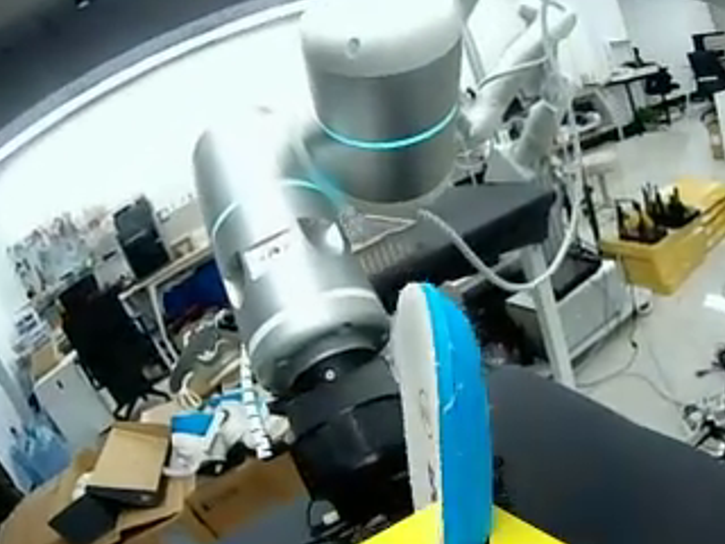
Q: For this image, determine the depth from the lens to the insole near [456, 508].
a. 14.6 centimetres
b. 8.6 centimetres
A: b
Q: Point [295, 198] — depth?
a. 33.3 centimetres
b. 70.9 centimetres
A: a
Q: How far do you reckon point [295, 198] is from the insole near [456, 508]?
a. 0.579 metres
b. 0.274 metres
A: b
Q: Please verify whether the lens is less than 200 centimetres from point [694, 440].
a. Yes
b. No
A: a
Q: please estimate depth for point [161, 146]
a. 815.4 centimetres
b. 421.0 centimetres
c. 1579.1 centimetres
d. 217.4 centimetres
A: b
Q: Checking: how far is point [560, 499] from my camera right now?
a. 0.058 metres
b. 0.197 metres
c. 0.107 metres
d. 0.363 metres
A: d
